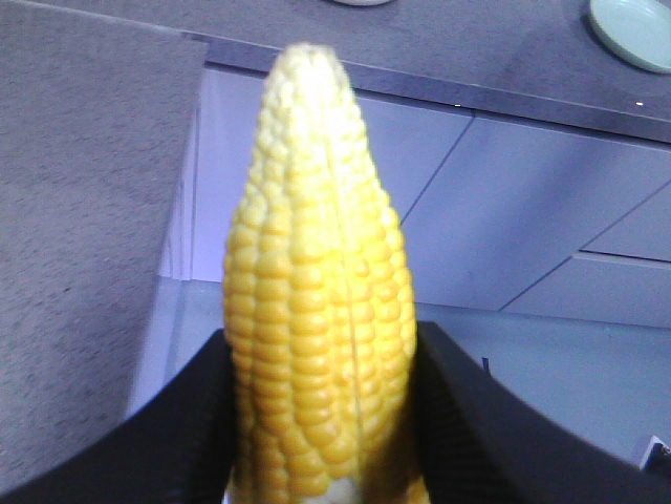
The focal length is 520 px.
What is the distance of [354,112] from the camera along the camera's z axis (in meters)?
0.101

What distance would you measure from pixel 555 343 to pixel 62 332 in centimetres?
130.4

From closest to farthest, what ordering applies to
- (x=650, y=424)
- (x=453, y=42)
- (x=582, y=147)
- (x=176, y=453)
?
(x=176, y=453) < (x=453, y=42) < (x=582, y=147) < (x=650, y=424)

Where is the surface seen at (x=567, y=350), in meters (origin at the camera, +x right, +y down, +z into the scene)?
(0.649, 0.318, 1.395)

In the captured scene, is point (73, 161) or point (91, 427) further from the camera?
point (73, 161)

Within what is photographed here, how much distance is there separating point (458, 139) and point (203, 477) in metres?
0.759

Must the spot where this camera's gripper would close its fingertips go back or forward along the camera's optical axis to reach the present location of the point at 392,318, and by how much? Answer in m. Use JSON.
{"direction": "back", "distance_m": 0.022}

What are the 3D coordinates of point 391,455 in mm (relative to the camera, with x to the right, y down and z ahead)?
(9, 30, 69)

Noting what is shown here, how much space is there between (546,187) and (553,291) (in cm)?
43.3

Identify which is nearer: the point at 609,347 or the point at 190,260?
the point at 190,260

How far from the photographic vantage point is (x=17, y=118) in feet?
1.636

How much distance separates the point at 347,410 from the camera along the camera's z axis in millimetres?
89

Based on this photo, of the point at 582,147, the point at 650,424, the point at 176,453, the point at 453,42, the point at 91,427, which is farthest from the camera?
the point at 650,424

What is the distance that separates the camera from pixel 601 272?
1129 millimetres

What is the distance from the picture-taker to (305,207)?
92mm

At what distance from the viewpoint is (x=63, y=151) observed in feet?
1.611

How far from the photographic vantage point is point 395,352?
98mm

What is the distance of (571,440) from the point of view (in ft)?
0.236

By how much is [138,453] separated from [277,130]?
0.058 meters

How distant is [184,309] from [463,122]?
86.5 cm

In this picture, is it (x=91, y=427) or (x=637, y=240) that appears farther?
(x=637, y=240)

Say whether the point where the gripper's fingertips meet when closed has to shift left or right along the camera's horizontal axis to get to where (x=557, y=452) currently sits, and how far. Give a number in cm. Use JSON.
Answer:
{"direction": "right", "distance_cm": 3.0}

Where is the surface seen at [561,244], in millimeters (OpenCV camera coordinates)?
(460, 26, 1012)

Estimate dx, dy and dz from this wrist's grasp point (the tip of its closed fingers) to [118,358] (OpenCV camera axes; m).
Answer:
(-0.160, 0.070, 0.286)

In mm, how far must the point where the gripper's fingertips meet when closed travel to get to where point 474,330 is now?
1319

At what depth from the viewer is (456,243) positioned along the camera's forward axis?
996 millimetres

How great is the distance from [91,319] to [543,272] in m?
0.966
